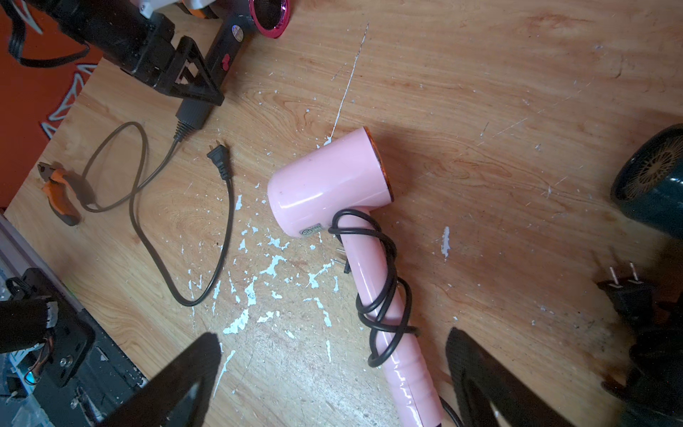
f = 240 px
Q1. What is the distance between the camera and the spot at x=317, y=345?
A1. Roughly 25.1 cm.

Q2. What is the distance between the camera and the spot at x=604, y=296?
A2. Roughly 19.9 cm.

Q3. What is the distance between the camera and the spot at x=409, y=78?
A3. Roughly 29.6 cm.

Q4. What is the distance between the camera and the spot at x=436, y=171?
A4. Roughly 26.0 cm.

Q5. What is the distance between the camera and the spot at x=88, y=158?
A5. Roughly 43.1 cm.

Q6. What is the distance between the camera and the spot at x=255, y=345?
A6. Roughly 26.8 cm.

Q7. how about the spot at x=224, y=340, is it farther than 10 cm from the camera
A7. yep

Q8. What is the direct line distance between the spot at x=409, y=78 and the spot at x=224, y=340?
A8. It's about 36.8 cm.

